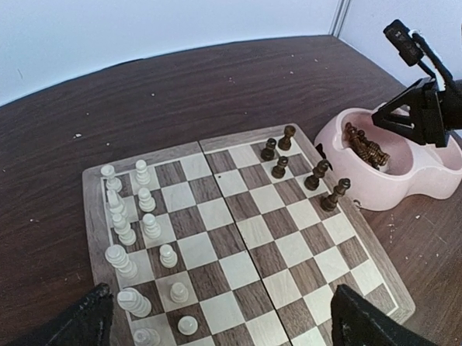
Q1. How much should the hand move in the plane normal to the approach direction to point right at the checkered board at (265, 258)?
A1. right by 3.9 cm; down by 8.4 cm

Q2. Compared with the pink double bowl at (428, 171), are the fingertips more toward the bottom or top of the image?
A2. bottom

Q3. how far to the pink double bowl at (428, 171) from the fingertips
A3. 36.3 cm

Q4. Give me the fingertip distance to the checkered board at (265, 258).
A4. 14.5 cm

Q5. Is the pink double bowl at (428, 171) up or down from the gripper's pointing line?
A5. down

